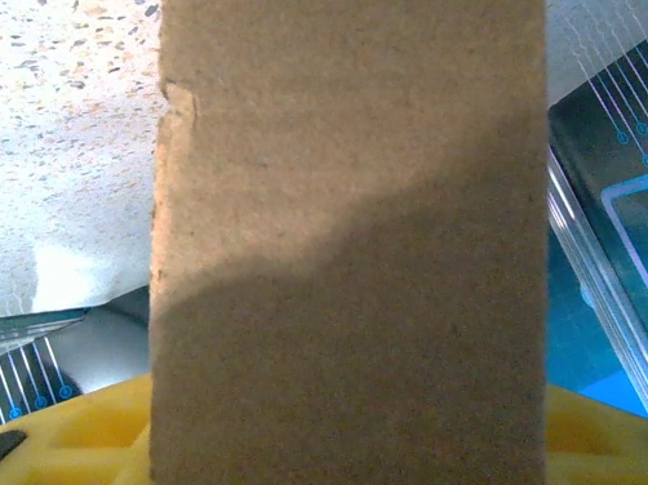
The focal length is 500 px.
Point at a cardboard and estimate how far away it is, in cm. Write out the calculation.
Pixel: (347, 146)
Edge pixels: (156, 196), (545, 196)
Apparent size = 545 - 156 = 389 px
True size ≈ 3.9 cm
Distance = focal length · true size / apparent size = 500 · 3.9 / 389 = 5.0 cm
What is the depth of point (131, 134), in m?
0.208
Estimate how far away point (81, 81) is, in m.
0.155
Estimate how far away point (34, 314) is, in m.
0.529
